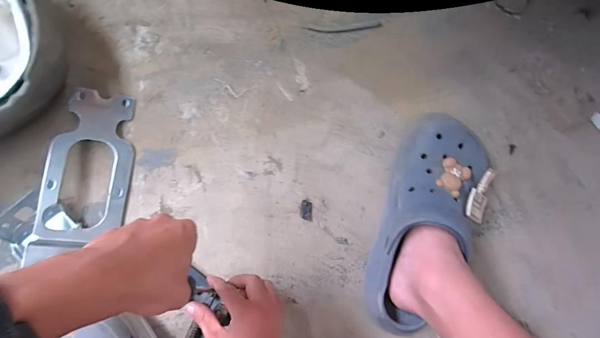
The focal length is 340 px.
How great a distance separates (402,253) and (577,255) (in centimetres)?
23.7

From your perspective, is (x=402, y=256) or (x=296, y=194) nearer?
(x=402, y=256)

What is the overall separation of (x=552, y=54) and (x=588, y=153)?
0.142 metres

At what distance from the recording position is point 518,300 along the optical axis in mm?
428

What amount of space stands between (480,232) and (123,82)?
53.9 cm

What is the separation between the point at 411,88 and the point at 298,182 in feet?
0.668

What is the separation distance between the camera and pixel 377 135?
1.528ft

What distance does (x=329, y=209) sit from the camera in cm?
45.6

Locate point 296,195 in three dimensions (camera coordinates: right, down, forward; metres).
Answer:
(-0.005, 0.036, 0.462)

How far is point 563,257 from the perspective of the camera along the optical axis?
43.1 cm

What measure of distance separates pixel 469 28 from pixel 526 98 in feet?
0.406

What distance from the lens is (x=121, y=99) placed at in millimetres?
484

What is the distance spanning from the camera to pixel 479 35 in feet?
1.544

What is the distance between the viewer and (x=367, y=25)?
0.482m

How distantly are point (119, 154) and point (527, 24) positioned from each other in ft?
1.953

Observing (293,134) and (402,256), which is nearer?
(402,256)

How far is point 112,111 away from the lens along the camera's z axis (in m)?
0.480

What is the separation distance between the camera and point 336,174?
46.2 centimetres

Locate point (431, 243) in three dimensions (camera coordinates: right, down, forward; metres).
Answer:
(0.139, 0.079, 0.357)

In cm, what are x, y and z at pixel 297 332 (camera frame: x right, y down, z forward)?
(-0.3, 21.3, 44.1)
